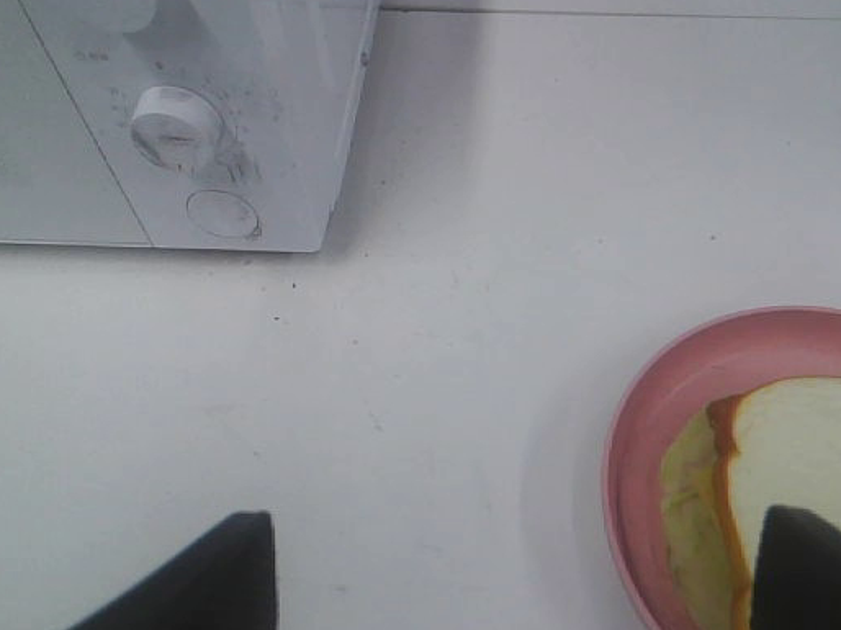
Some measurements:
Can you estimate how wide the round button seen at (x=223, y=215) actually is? Approximately 3 cm.
